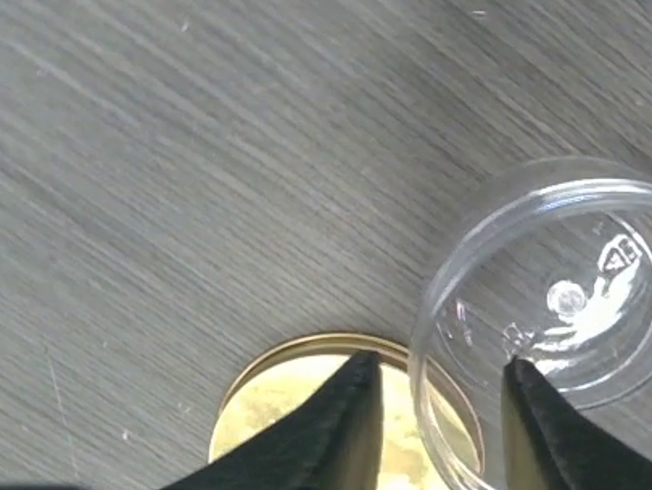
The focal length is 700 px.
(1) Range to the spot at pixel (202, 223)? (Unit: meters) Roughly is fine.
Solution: It's roughly 0.21 meters from the lens.
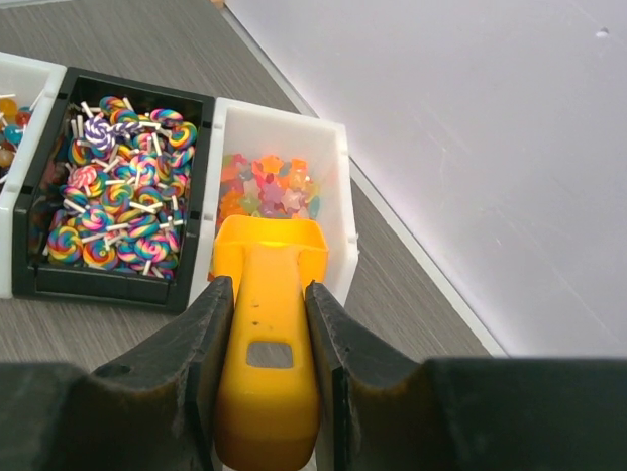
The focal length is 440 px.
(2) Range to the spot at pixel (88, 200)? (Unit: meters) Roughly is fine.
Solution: It's roughly 0.33 meters from the lens.
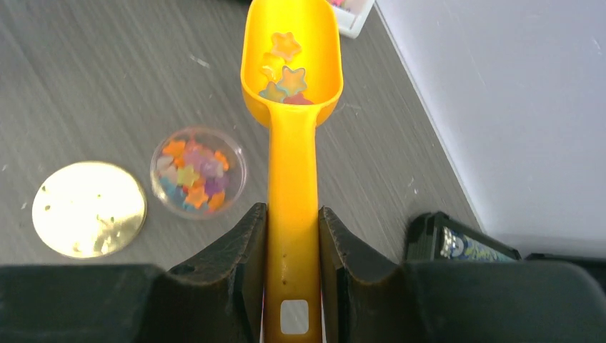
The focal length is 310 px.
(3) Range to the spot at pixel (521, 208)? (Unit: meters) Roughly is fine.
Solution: It's roughly 0.50 meters from the lens.
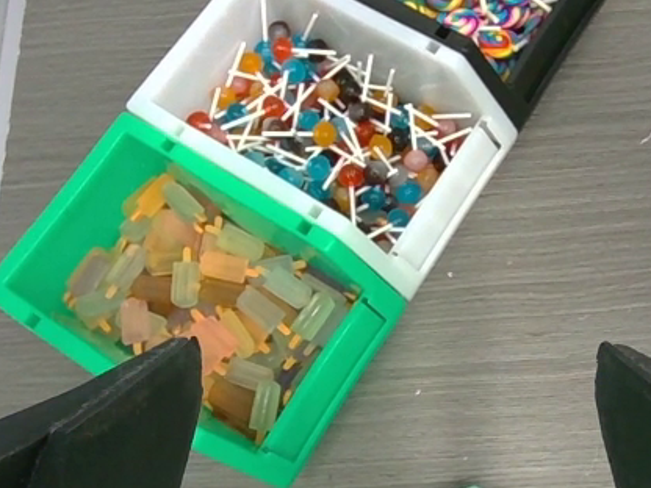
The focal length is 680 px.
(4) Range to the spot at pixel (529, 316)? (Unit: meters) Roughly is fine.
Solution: It's roughly 0.38 meters from the lens.
